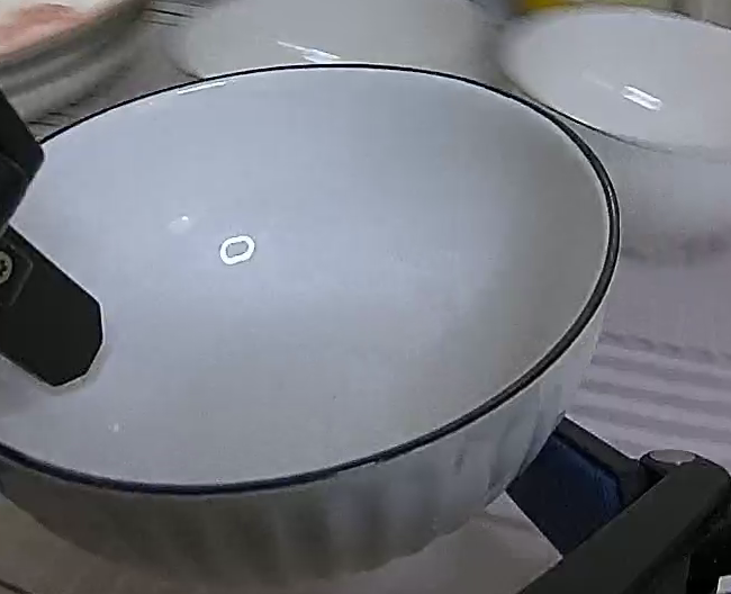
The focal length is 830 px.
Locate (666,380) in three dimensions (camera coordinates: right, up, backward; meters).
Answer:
(0.091, -0.026, -0.241)

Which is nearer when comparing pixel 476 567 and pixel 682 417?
pixel 476 567

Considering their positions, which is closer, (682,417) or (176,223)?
(176,223)

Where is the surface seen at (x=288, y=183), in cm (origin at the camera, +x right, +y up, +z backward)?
(-1.6, 2.3, -17.2)

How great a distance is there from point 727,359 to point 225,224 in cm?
16.6

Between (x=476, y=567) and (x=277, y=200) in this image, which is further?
(x=476, y=567)

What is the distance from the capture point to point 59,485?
8.5 cm

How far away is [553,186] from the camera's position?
0.140m

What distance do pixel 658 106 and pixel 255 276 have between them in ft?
0.694

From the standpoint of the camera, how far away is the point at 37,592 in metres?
0.185

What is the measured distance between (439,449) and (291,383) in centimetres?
6.5

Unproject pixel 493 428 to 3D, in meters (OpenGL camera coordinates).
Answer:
(0.014, -0.015, -0.093)

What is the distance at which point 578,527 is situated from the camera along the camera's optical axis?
10.8 cm

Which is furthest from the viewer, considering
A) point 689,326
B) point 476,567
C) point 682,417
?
point 689,326

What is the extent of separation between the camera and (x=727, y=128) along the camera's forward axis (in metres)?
0.296

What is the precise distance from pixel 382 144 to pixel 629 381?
12.0 centimetres

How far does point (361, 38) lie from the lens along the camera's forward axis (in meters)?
0.337

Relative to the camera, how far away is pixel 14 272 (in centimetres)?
11.5

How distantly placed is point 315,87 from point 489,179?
4.4 centimetres

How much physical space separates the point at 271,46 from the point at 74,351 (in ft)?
0.755

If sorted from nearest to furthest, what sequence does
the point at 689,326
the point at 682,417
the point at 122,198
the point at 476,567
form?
1. the point at 122,198
2. the point at 476,567
3. the point at 682,417
4. the point at 689,326

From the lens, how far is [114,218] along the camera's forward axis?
16.2 cm

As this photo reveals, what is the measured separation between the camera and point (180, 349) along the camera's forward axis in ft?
0.504
